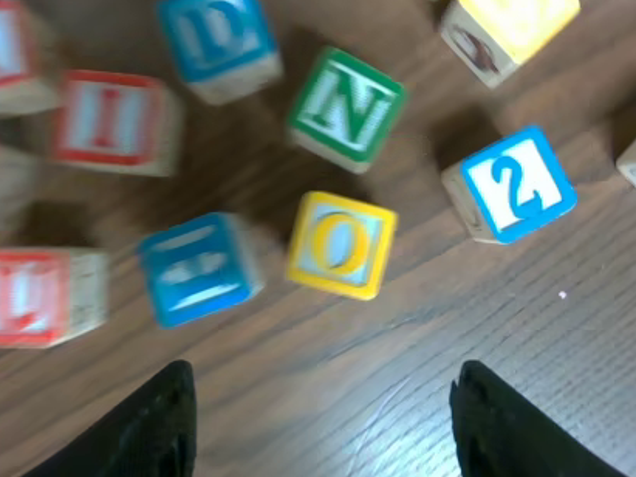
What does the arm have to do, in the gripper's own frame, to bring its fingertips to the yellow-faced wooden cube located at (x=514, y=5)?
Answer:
0.06m to the right, 0.06m up, 0.11m forward
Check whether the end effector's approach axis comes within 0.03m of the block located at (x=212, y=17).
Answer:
no
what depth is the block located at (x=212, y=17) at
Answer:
0.16m
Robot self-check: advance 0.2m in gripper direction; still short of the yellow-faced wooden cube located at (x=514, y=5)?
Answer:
no
